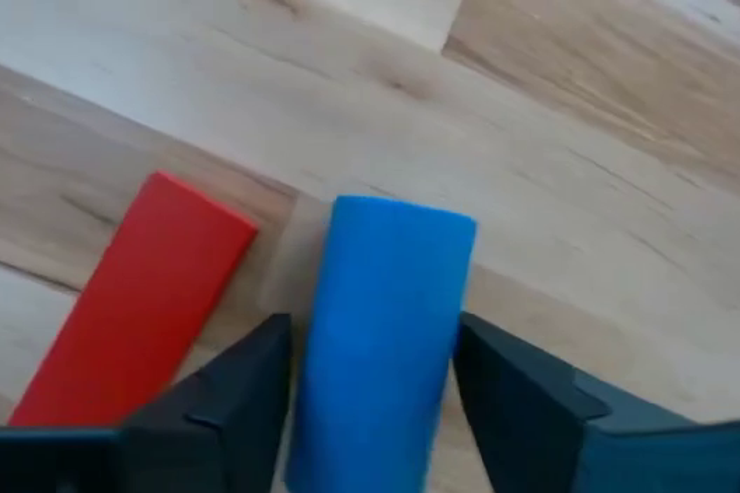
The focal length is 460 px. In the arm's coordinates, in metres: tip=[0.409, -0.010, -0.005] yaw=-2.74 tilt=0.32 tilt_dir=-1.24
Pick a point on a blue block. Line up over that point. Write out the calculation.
Blue block: pixel (398, 245)
Spot straight below the gripper: (375, 330)
Offset right in the image ≈ 0.001 m
Offset up in the image ≈ 0.021 m
Image right, in the arm's axes = (cos(yaw), sin(yaw)) = (cos(-2.74), sin(-2.74)) = (-0.920, -0.391)
Image up, in the arm's axes = (-sin(yaw), cos(yaw)) = (0.391, -0.920)
Move = offset right × image right + offset up × image up = 0.001 × (-0.920, -0.391) + 0.021 × (0.391, -0.920) = (0.007, -0.020) m
New position = tip + move = (0.409, -0.010) + (0.007, -0.020) = (0.416, -0.030) m
Distance to move = √(0.007² + (-0.020)²) = 0.021 m
Lined up already (within 0.02 m)? 0.021 ≥ 0.02, so no
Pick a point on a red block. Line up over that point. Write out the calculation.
Red block: pixel (174, 252)
Spot straight below the gripper: (375, 330)
Offset right in the image ≈ -0.044 m
Offset up in the image ≈ 0.019 m
Image right, in the arm's axes = (cos(yaw), sin(yaw)) = (cos(-2.74), sin(-2.74)) = (-0.920, -0.391)
Image up, in the arm's axes = (-sin(yaw), cos(yaw)) = (0.391, -0.920)
Move = offset right × image right + offset up × image up = -0.044 × (-0.920, -0.391) + 0.019 × (0.391, -0.920) = (0.048, 0.000) m
New position = tip + move = (0.409, -0.010) + (0.048, 0.000) = (0.457, -0.010) m
Distance to move = √(0.048² + 0.000²) = 0.048 m
Lined up already (within 0.02 m)? 0.048 ≥ 0.02, so no
